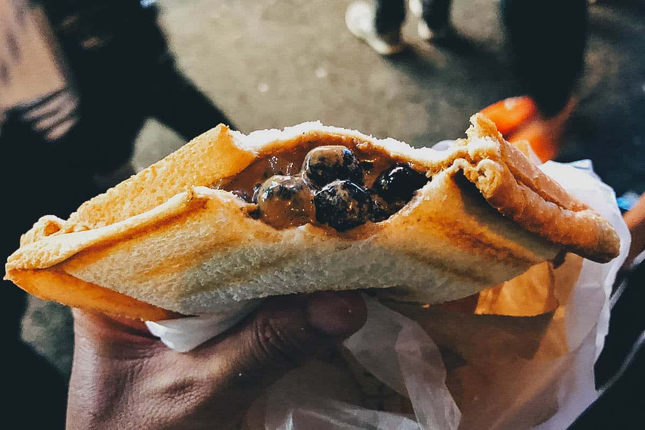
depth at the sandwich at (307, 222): 148 mm
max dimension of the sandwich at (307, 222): 125 mm
